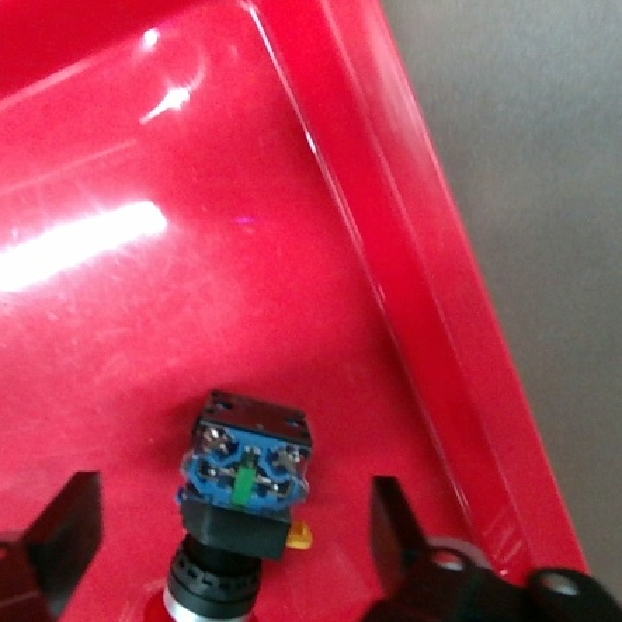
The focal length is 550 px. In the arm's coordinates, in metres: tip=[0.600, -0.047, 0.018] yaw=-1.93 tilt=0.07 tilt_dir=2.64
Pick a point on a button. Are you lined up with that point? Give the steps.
Button: at (240, 490)
Going straight down, the gripper lands at: (235, 515)
Error right in the picture ≈ 0.003 m
Error up in the picture ≈ 0.013 m
Picture right, in the arm's axes = (cos(yaw), sin(yaw)) = (cos(-1.93), sin(-1.93)) = (-0.352, -0.936)
Picture up, in the arm's axes = (-sin(yaw), cos(yaw)) = (0.936, -0.352)
Move = error right × picture right + error up × picture up = 0.003 × (-0.352, -0.936) + 0.013 × (0.936, -0.352) = (0.011, -0.007) m
Goal = tip + move = (0.600, -0.047) + (0.011, -0.007) = (0.611, -0.054) m
Distance to move = √(0.011² + (-0.007)²) = 0.013 m
Lined up (within 0.02 m)? 0.013 < 0.02, so yes
